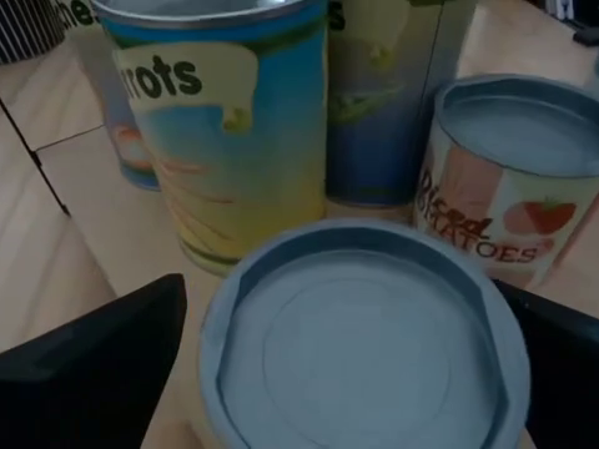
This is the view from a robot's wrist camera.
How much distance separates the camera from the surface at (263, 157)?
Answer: 121 millimetres
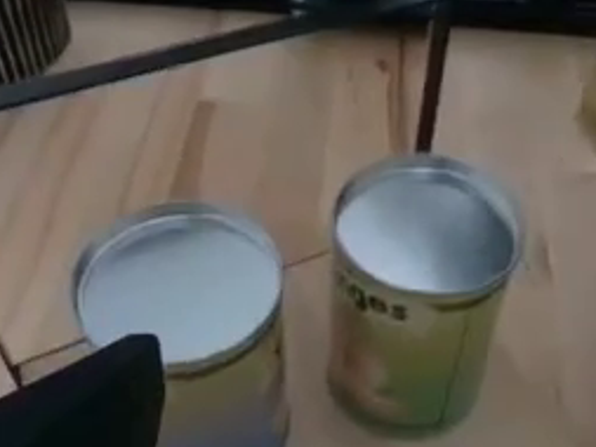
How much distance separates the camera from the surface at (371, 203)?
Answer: 269 millimetres
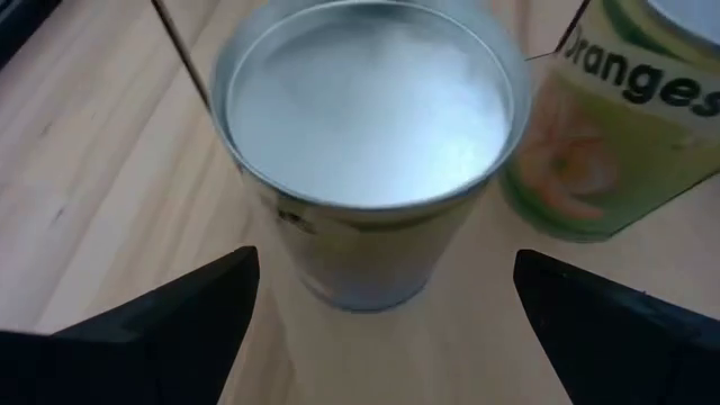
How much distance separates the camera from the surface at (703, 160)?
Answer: 108 millimetres
